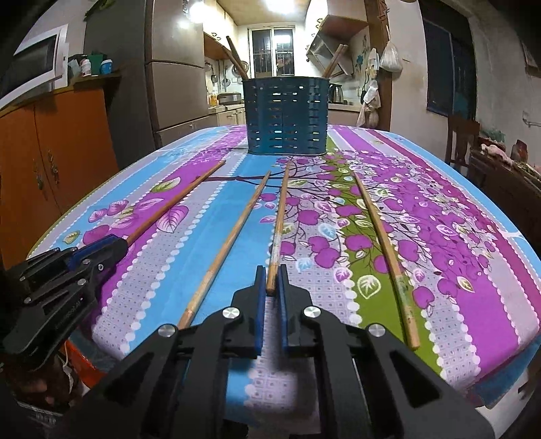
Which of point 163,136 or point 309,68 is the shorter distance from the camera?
Point 163,136.

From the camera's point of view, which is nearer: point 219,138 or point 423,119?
Point 219,138.

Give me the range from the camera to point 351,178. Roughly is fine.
26 cm.

